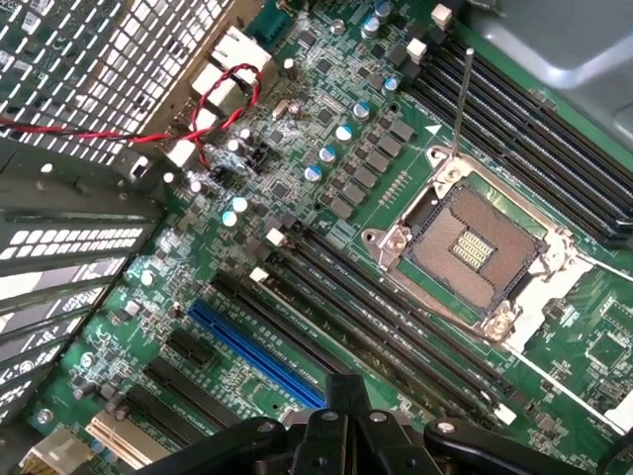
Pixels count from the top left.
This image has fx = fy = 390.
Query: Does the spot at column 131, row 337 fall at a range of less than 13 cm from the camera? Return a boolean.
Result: false
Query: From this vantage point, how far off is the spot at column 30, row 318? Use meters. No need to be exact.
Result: ~0.16 m
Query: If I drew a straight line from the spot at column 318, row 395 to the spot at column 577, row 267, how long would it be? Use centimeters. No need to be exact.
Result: ~15 cm
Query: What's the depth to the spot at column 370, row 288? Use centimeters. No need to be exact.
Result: ~21 cm
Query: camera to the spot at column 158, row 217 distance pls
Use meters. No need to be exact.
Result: ~0.21 m
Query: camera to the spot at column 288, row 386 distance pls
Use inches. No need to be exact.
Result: ~8 in
